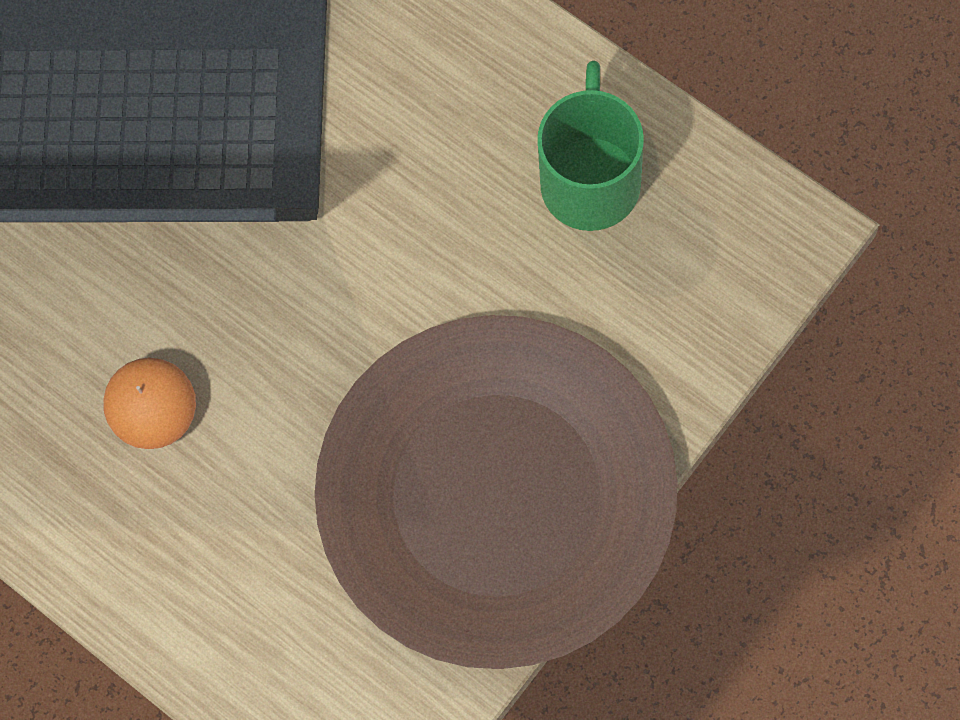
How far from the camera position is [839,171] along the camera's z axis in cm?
227.9

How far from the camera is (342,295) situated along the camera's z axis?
5.024ft

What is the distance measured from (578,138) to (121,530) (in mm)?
432

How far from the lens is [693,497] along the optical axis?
2183 mm

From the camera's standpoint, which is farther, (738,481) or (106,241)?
(738,481)

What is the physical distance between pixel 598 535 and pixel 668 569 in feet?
2.337

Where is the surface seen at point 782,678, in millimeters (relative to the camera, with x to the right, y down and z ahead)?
(302, 318, 2124)

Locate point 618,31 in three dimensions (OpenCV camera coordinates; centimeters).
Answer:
(15.3, -36.2, 234.0)

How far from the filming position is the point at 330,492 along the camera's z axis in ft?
4.817

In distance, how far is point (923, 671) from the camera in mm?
2119

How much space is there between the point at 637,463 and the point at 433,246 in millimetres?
221

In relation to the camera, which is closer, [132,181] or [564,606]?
[564,606]

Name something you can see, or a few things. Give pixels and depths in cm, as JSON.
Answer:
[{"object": "mug", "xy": [590, 154], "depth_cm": 154.9}]

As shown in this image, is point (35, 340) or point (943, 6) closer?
point (35, 340)

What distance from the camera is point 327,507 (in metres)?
1.464

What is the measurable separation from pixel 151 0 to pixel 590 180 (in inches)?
14.14

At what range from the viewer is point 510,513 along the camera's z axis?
1474mm

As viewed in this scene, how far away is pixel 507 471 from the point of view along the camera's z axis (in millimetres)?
1483
